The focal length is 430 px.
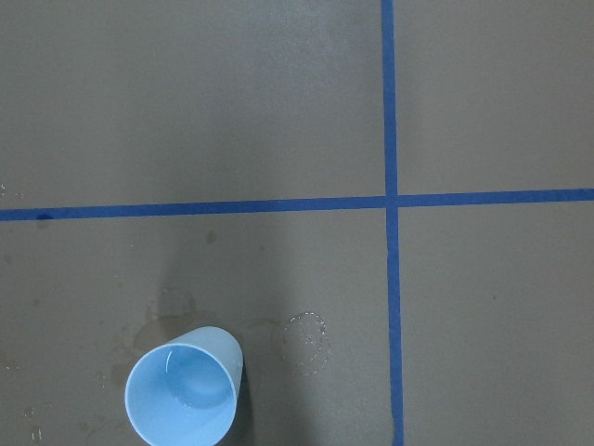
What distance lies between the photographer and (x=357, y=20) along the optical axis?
0.358 meters

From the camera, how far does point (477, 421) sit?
0.361m

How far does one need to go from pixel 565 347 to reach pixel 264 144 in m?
0.303

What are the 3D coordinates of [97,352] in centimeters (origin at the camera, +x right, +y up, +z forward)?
(-17.6, -11.6, 37.8)

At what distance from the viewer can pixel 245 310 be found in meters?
0.370

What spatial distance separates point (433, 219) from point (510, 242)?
0.214 feet

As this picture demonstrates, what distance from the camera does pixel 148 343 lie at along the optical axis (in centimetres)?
37.6

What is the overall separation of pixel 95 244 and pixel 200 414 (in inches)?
6.70

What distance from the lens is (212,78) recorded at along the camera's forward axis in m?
0.366

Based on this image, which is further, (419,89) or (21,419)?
(21,419)

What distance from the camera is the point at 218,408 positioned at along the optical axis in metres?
0.338

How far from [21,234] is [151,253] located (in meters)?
0.119

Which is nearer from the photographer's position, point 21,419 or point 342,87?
point 342,87

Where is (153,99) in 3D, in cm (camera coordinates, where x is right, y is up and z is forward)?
(-12.4, 10.5, 36.9)

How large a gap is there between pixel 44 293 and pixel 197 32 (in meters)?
0.265

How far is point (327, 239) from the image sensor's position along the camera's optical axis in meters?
0.364

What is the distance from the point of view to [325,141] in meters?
0.362

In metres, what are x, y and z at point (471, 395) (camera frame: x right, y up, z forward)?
(0.147, -0.147, 0.361)

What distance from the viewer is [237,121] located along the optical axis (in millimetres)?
365

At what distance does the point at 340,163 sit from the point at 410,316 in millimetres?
143
